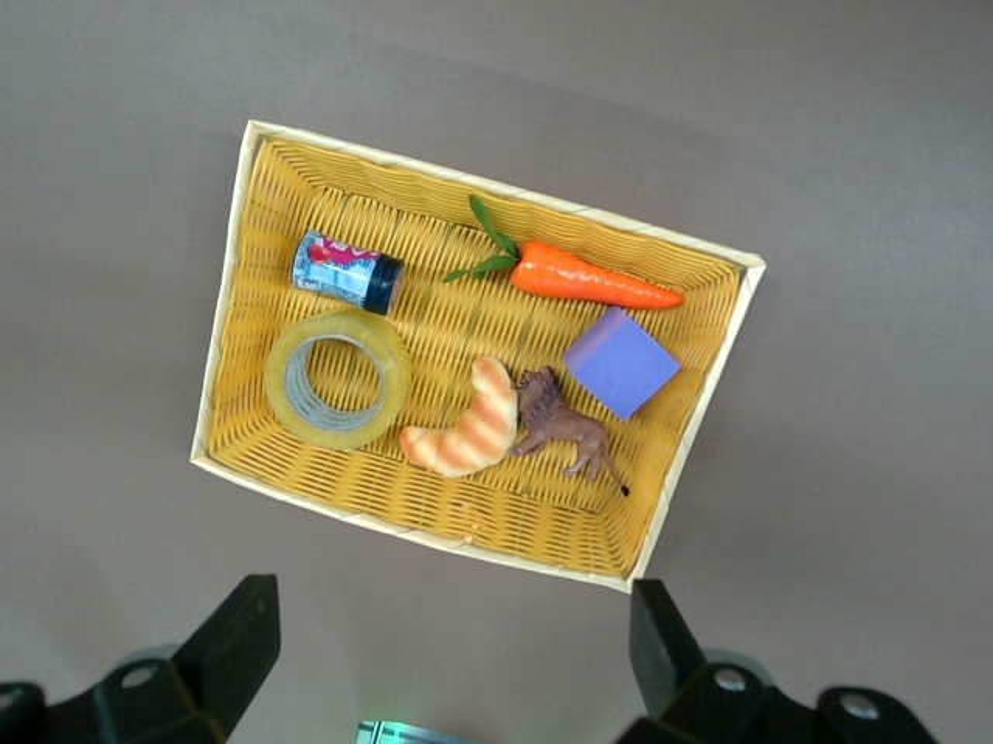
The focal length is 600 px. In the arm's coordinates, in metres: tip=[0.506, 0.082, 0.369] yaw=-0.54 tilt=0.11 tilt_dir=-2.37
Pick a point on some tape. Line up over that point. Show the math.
Tape: at (326, 427)
Going straight down, the gripper lands at: (495, 351)
Offset right in the image ≈ -0.137 m
Offset up in the image ≈ -0.054 m
Image right, in the arm's axes = (cos(yaw), sin(yaw)) = (cos(-0.54), sin(-0.54)) = (0.858, -0.514)
Image up, in the arm's axes = (-sin(yaw), cos(yaw)) = (0.514, 0.858)
Move = offset right * image right + offset up * image up = -0.137 * (0.858, -0.514) + (-0.054) * (0.514, 0.858) = (-0.145, 0.024) m
Target = tip + move = (0.506, 0.082) + (-0.145, 0.024) = (0.361, 0.106) m
Distance to move = sqrt((-0.145)^2 + 0.024^2) = 0.147 m
Lined up before the move (within 0.02 m)? 0.147 >= 0.02, so no
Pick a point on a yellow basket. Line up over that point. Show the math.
Yellow basket: at (522, 515)
Going straight down, the gripper lands at: (495, 351)
Offset right in the image ≈ 0.023 m
Offset up in the image ≈ -0.144 m
Image right, in the arm's axes = (cos(yaw), sin(yaw)) = (cos(-0.54), sin(-0.54)) = (0.858, -0.514)
Image up, in the arm's axes = (-sin(yaw), cos(yaw)) = (0.514, 0.858)
Move = offset right * image right + offset up * image up = 0.023 * (0.858, -0.514) + (-0.144) * (0.514, 0.858) = (-0.054, -0.135) m
Target = tip + move = (0.506, 0.082) + (-0.054, -0.135) = (0.452, -0.053) m
Distance to move = sqrt((-0.054)^2 + (-0.135)^2) = 0.145 m
Lined up before the move (within 0.02 m)? 0.145 >= 0.02, so no
